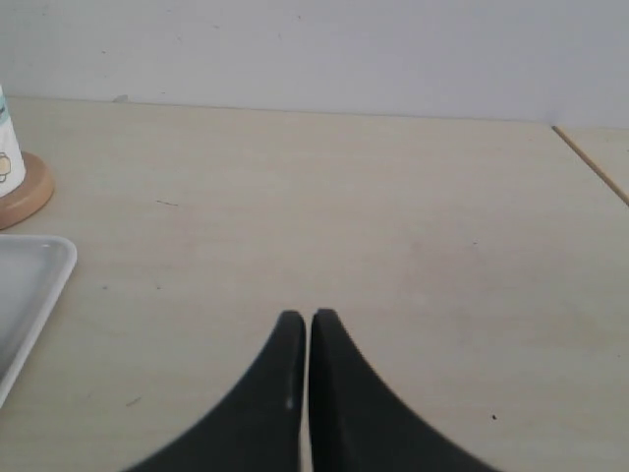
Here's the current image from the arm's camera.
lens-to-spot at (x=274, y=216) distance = 46.5 cm
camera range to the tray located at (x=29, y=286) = 36.6 cm
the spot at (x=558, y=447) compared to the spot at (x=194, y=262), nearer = the spot at (x=558, y=447)
